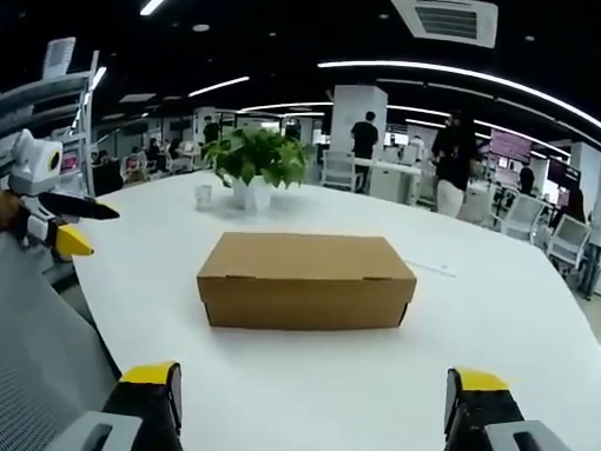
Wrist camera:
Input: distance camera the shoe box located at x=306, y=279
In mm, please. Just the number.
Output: 304
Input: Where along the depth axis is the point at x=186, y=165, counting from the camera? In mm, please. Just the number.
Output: 5446
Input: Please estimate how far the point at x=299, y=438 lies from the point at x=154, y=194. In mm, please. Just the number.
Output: 1327
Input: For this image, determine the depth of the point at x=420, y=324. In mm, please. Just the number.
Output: 346
